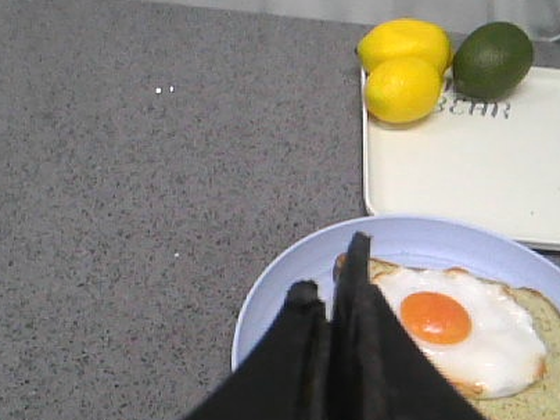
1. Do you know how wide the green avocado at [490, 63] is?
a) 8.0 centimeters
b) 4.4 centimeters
a) 8.0 centimeters
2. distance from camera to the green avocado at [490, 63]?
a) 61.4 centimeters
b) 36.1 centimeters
a) 61.4 centimeters
